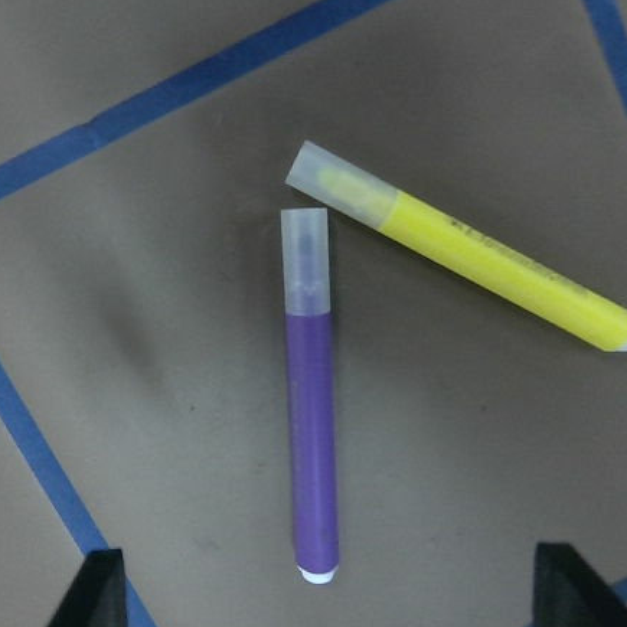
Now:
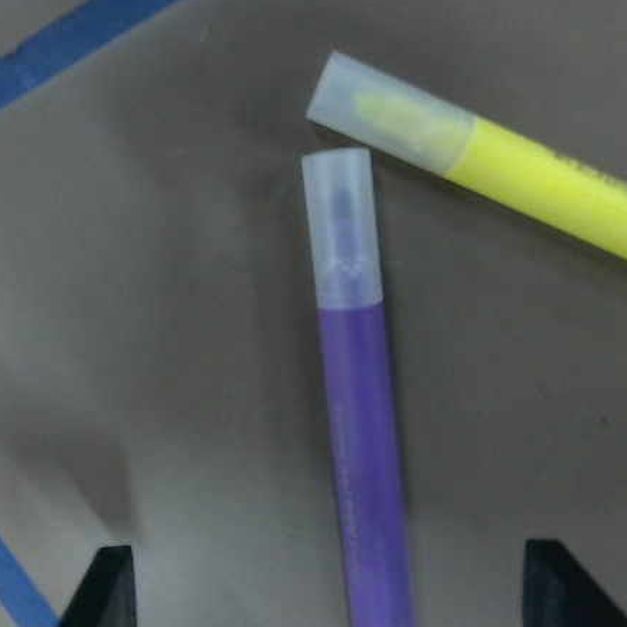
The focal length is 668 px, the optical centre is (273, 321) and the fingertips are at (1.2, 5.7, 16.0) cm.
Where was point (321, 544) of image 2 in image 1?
[276, 477]
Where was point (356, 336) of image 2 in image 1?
[310, 335]
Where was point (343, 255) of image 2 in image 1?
[304, 279]
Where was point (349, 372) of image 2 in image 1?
[303, 359]
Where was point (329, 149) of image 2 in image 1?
[299, 206]
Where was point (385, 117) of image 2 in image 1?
[338, 188]
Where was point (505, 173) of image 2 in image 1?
[416, 232]
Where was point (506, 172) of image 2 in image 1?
[417, 231]
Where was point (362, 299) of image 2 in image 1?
[315, 310]
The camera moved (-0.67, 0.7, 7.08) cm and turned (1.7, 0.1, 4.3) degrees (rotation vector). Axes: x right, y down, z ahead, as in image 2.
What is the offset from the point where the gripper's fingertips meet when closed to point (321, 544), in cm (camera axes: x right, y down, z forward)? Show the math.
Same point in image 1: (276, 477)
Lens distortion: small
Corrected for the turn = (276, 477) rotated by (-1.7, -0.1, -4.3) degrees = (287, 497)
Shift in y = 497 - 544 = -47 px
Pixels from centre = 497 - 321 = 176 px
Depth = (focal length * move down - pixels from centre * move ahead) / shift = (668 * 0.7 - 176 * 7.08) / (-47) = (467.6 - 1246.08) / (-47) = -778.48 / (-47) = 16.6 cm
Right of the camera = (x - centre x) * depth / focal length = (321 - 273) * 16.6 / 668 = 1.2 cm
Down from the camera = (y - centre y) * depth / focal length = (544 - 321) * 16.6 / 668 = 5.5 cm
Offset = (right, down, depth) - fingertips = (1.2, 5.5, 16.6) - (1.2, 5.7, 16.0) = (0.0, -0.2, 0.6) cm
Would the fingertips close on that exact spot? maybe
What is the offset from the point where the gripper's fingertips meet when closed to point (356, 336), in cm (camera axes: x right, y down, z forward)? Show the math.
Same point in image 1: (310, 335)
Lens distortion: small
Corrected for the turn = (310, 335) rotated by (-1.7, -0.1, -4.3) degrees = (311, 352)
Shift in x = 311 - 356 = -45 px
Pixels from centre = 311 - 273 = 38 px
Depth = (focal length * move right - pixels from centre * move ahead) / shift = (668 * (-0.67) - 38 * 7.08) / (-45) = (-447.56 - 269.04) / (-45) = -716.6 / (-45) = 15.9 cm
Right of the camera = (x - centre x) * depth / focal length = (356 - 273) * 15.9 / 668 = 2.0 cm
Down from the camera = (y - centre y) * depth / focal length = (336 - 321) * 15.9 / 668 = 0.4 cm
Offset = (right, down, depth) - fingertips = (2.0, 0.4, 15.9) - (1.2, 5.7, 16.0) = (0.8, -5.3, -0.1) cm
Would the fingertips close on that exact spot? no
